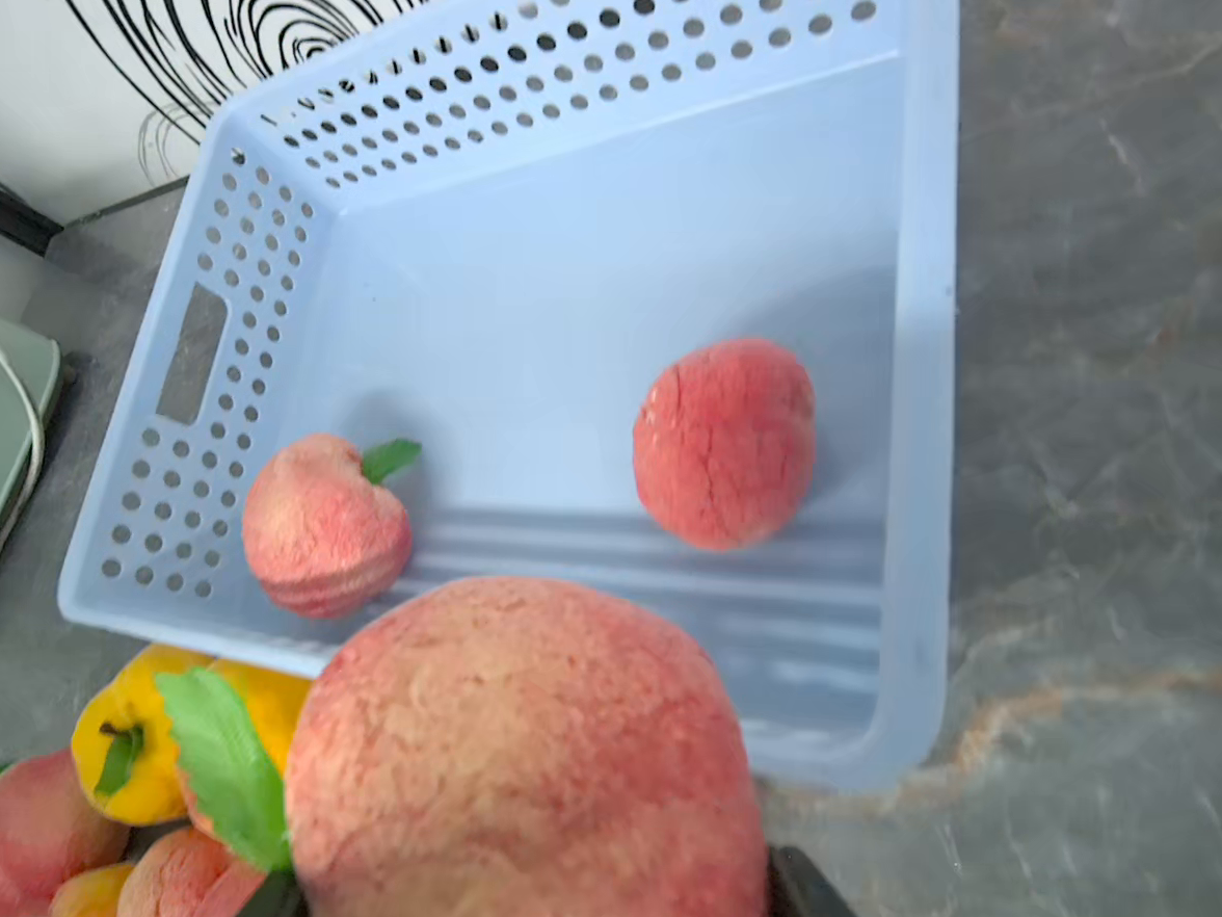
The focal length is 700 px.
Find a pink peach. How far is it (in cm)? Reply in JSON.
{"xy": [725, 417], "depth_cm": 19.1}
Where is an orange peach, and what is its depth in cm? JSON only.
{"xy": [517, 767], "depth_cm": 7.7}
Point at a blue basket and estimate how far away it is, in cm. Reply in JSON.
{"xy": [621, 161], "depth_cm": 31.6}
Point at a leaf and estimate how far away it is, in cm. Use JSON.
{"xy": [393, 455], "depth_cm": 31.3}
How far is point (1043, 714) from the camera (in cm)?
18.8
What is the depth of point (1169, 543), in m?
0.185
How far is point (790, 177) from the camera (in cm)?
27.0
